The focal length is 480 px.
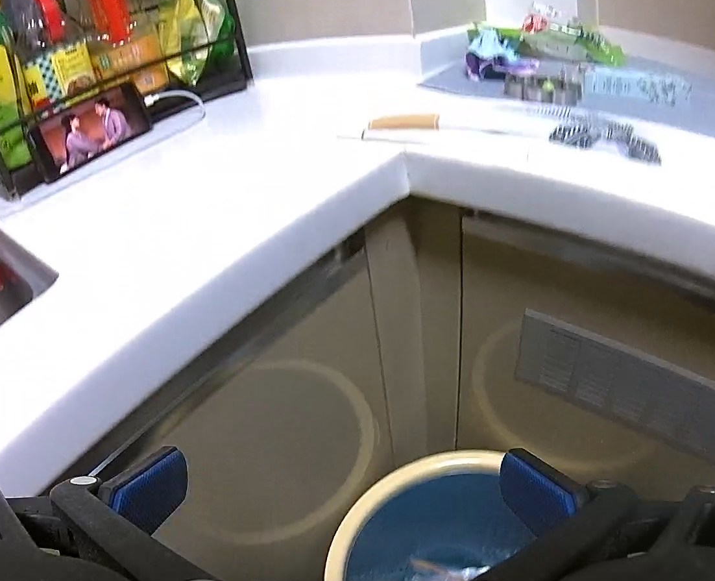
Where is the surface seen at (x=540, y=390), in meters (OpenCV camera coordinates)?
(0.178, 0.094, 0.436)

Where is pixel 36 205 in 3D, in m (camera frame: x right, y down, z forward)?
(-0.350, -0.102, 0.440)

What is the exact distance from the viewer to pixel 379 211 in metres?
0.362

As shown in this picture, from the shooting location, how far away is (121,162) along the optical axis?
1.588ft

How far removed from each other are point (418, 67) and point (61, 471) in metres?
0.558

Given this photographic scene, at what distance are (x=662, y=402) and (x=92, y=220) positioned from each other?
51.0 cm

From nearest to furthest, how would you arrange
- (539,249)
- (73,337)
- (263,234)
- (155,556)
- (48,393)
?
(155,556) → (48,393) → (73,337) → (263,234) → (539,249)

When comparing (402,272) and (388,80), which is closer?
(402,272)

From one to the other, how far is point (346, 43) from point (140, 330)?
1.701 feet

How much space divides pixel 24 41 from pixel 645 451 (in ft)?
2.762

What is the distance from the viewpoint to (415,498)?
52.0cm

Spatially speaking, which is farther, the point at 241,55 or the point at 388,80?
the point at 241,55

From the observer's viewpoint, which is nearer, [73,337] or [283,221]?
[73,337]

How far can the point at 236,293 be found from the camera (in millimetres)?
270

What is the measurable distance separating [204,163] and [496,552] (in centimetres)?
59.4

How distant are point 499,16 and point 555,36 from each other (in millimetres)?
161

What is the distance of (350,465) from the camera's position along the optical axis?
1.520 ft

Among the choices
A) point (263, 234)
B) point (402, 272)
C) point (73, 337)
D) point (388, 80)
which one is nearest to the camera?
point (73, 337)

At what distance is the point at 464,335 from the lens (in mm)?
463

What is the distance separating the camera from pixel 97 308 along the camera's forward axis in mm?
246

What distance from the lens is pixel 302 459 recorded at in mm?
388

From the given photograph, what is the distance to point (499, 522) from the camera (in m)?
0.543

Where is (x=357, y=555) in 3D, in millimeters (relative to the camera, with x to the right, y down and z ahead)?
(1, 289, 472)
